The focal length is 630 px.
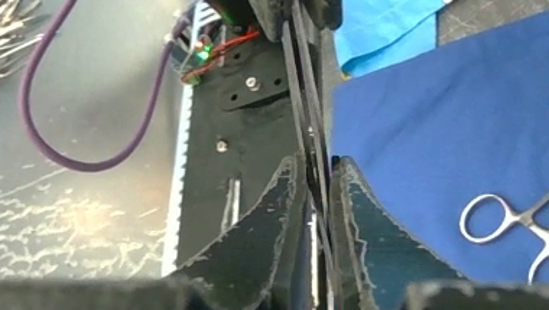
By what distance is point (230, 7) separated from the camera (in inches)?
18.90

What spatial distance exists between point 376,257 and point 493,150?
28.5 cm

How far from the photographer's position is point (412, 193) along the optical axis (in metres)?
0.367

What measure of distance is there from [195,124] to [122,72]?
135 mm

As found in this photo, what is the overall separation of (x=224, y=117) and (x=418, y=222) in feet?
0.630

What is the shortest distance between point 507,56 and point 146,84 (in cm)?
32.7

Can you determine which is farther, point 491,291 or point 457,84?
point 457,84

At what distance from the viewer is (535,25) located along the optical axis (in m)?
0.364

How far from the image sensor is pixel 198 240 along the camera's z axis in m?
0.452

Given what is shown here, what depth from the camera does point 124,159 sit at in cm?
54.0

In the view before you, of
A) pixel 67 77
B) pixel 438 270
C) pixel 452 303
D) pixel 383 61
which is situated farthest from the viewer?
pixel 67 77

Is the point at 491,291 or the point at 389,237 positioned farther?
the point at 389,237

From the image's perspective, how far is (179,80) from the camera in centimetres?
54.5

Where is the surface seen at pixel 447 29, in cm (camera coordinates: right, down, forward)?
(11.7, -8.5, 40.8)

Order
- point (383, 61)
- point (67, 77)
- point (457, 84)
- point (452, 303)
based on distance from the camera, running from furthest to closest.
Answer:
1. point (67, 77)
2. point (383, 61)
3. point (457, 84)
4. point (452, 303)

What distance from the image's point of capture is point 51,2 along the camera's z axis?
752 mm

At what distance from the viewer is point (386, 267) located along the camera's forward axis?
0.269 feet

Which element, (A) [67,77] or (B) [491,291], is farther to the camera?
(A) [67,77]

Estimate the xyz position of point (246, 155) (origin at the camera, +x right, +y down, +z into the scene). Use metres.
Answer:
(-0.020, -0.001, 0.462)

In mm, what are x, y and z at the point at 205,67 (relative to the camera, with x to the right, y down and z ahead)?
(-56, -74, 519)

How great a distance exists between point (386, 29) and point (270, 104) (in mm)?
103

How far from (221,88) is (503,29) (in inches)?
8.89

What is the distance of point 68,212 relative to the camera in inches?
21.78
